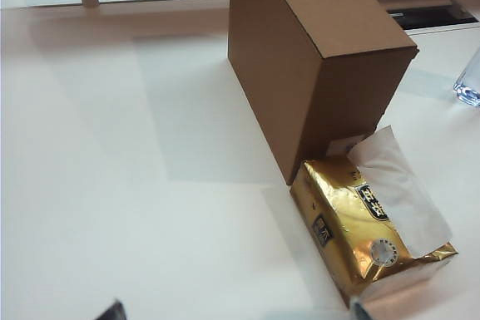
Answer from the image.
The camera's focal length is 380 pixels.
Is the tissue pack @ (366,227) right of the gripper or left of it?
Right.
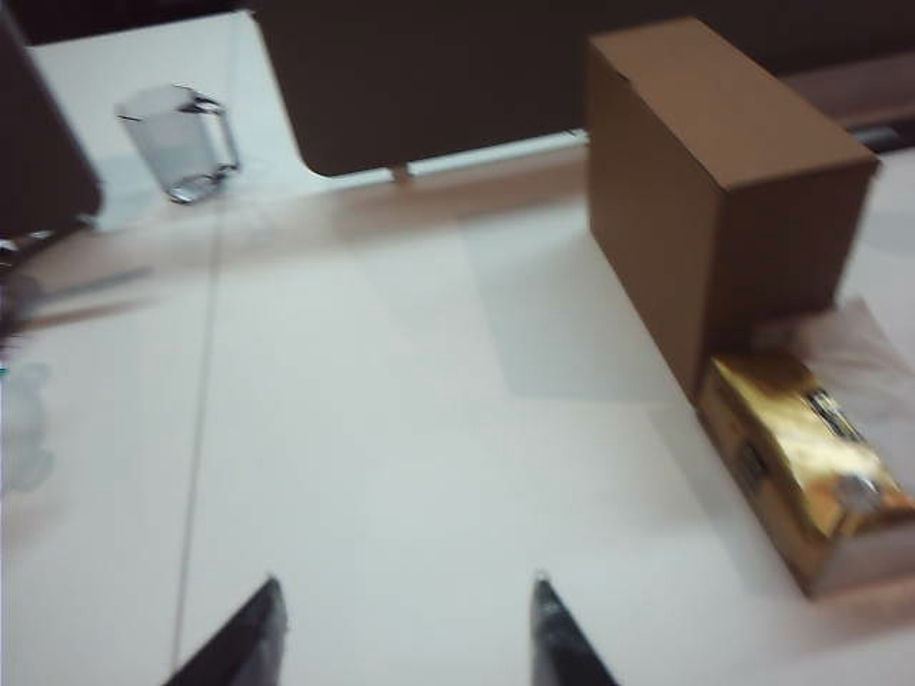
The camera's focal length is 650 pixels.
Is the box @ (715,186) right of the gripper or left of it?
Right.
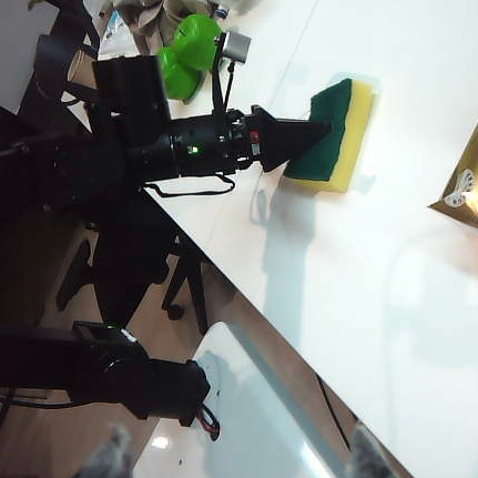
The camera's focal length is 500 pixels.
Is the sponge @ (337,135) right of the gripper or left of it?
Right.
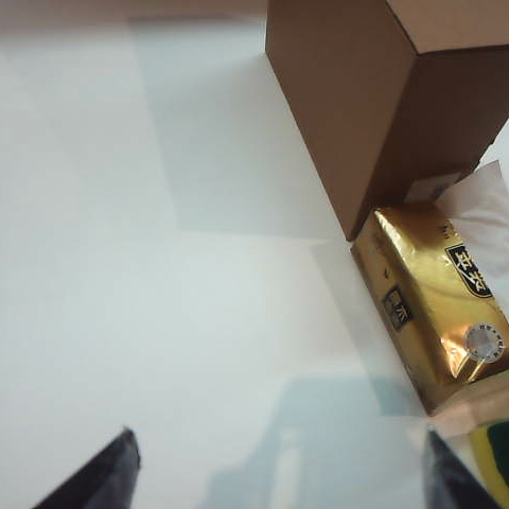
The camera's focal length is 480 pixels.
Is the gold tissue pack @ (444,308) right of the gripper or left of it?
Right.
